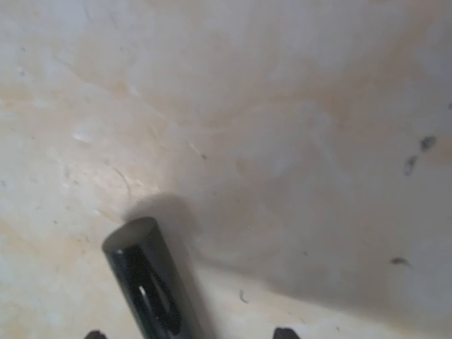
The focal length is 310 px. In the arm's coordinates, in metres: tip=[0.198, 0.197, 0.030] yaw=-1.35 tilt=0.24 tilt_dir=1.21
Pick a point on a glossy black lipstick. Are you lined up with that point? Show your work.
Glossy black lipstick: pixel (162, 305)
Spot straight below the gripper: (196, 310)
Offset right in the image ≈ -0.010 m
Offset up in the image ≈ 0.006 m
Image right, in the arm's axes = (cos(yaw), sin(yaw)) = (cos(-1.35), sin(-1.35)) = (0.219, -0.976)
Image up, in the arm's axes = (-sin(yaw), cos(yaw)) = (0.976, 0.219)
Move = offset right * image right + offset up * image up = -0.010 * (0.219, -0.976) + 0.006 * (0.976, 0.219) = (0.004, 0.011) m
Target = tip + move = (0.198, 0.197) + (0.004, 0.011) = (0.202, 0.208) m
Length of the move = sqrt(0.004^2 + 0.011^2) = 0.012 m
Lined up (within 0.02 m)? 0.012 < 0.02, so yes
